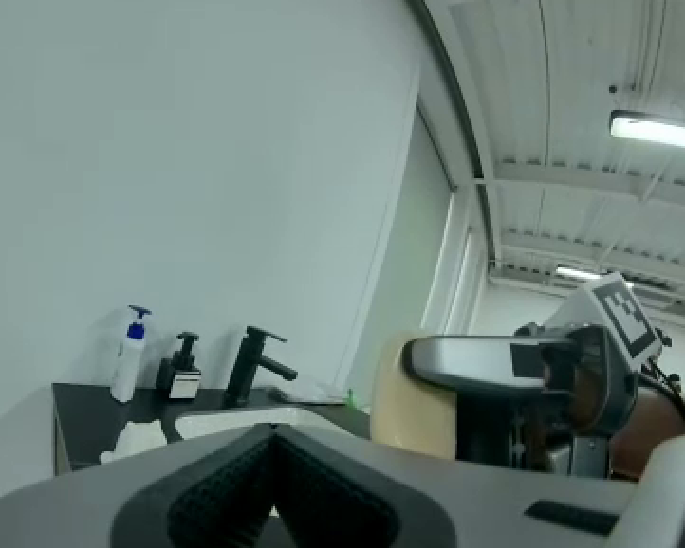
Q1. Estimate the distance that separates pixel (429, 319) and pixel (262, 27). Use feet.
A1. I get 8.6 ft.

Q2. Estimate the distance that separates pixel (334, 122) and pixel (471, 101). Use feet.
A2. I get 5.3 ft.

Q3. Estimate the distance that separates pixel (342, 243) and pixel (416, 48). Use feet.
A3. I get 4.3 ft.

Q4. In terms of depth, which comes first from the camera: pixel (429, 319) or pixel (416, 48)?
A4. Looks like pixel (416, 48).

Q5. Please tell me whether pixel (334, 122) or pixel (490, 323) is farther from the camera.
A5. Pixel (490, 323), by depth.

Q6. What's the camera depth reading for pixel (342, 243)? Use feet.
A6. Roughly 3.3 ft from the viewpoint.

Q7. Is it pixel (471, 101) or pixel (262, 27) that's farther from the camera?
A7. My answer is pixel (471, 101).

